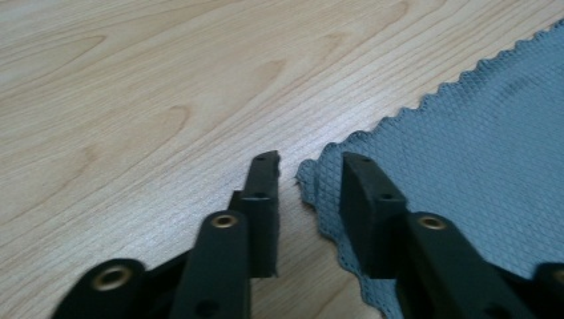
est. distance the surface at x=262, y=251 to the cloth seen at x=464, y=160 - 10 cm
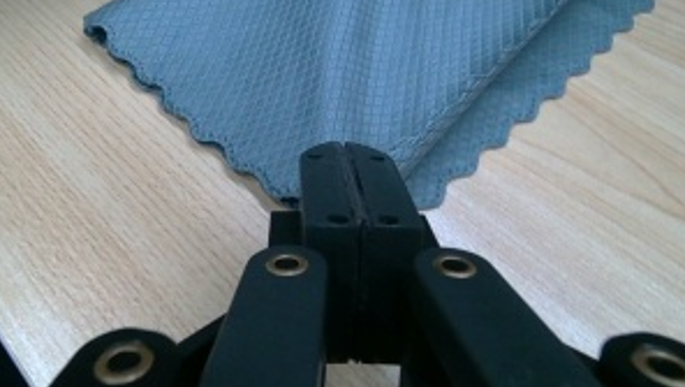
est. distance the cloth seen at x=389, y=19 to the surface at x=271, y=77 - 5 cm
